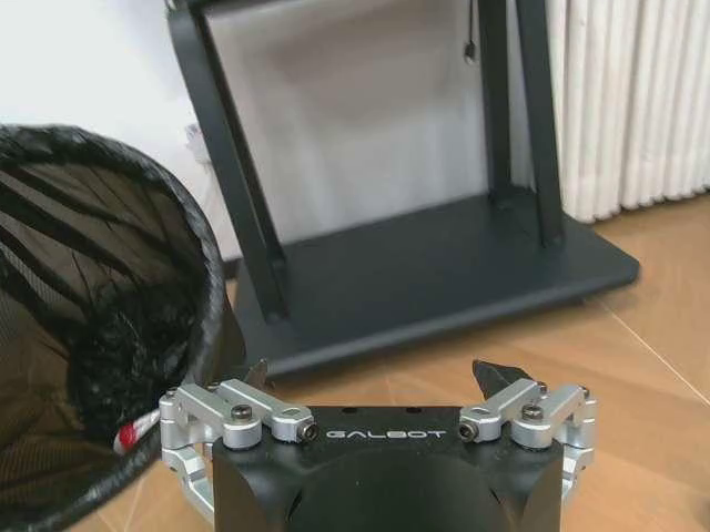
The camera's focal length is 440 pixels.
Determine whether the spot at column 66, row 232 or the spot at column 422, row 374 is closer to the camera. The spot at column 66, row 232.
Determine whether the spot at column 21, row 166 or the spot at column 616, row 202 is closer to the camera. The spot at column 21, row 166.
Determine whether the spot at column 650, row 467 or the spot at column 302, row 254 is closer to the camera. The spot at column 650, row 467.
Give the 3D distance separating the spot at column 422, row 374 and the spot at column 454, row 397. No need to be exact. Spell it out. Seven centimetres.
